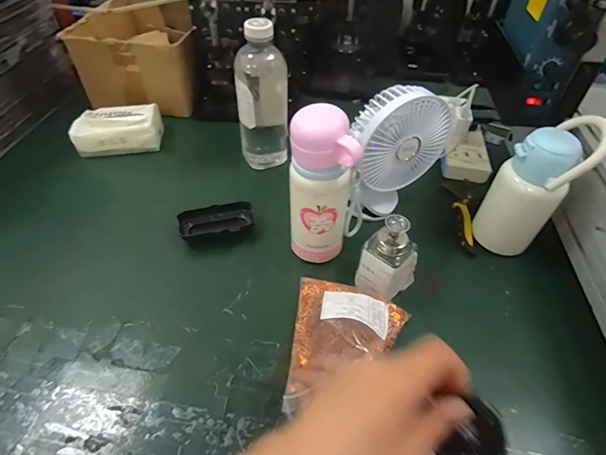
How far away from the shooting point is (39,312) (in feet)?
1.537

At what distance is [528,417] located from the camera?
0.403m

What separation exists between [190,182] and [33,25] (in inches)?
17.67

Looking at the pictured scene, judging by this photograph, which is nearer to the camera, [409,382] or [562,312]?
[409,382]

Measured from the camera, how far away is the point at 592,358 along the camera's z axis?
0.439 meters

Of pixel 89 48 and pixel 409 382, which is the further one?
pixel 89 48

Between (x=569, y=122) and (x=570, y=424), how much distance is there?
355 millimetres

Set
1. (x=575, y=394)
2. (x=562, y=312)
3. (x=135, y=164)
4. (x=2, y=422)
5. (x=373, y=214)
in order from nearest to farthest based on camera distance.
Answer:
1. (x=2, y=422)
2. (x=575, y=394)
3. (x=562, y=312)
4. (x=373, y=214)
5. (x=135, y=164)

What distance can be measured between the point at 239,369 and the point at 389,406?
9.39 inches

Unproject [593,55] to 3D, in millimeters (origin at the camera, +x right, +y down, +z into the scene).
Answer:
(381, -226, 487)

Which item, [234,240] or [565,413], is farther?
[234,240]

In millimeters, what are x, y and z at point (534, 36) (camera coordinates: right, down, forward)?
(299, -247, 481)

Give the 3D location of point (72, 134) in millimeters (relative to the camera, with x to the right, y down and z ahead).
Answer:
(-398, -161, 646)

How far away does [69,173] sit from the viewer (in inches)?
26.13

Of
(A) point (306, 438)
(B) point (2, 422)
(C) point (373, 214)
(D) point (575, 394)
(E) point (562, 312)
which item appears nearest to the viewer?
(A) point (306, 438)

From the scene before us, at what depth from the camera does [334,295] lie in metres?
0.442

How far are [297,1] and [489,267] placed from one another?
1.841ft

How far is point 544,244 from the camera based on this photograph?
0.556 m

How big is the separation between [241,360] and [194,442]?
0.092 m

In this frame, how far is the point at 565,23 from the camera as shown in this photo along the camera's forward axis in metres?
0.447

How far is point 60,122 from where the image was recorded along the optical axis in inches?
28.63

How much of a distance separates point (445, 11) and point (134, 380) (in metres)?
0.898

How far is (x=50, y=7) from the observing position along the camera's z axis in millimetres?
734
